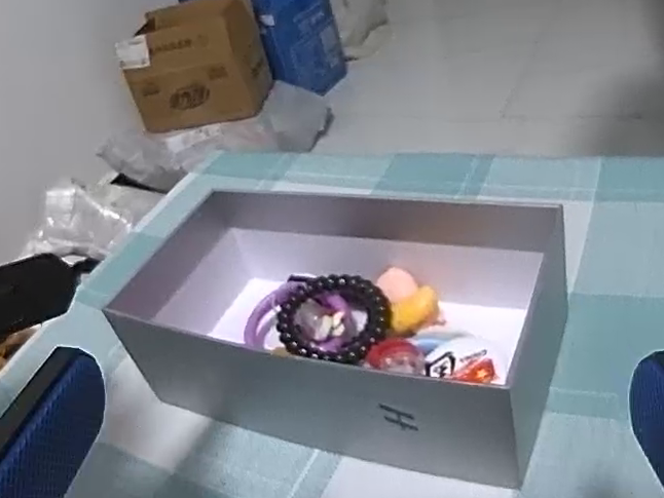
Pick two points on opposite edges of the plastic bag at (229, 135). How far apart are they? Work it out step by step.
Real size ≈ 47.0 cm
Edges: (118, 171), (327, 105)
Size in pixels = √((327 - 118)² + (171 - 105)²) = 219 px
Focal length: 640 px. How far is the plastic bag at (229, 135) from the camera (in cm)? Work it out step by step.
Depth = focal length × real size / size in pixels = 640 × 47.0 / 219 = 137.4 cm
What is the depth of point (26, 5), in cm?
107.3
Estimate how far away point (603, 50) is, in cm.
146.1
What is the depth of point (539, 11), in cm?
177.0
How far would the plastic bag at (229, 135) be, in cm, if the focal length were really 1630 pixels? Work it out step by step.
Depth = focal length × real size / size in pixels = 1630 × 47.0 / 219 = 349.8 cm
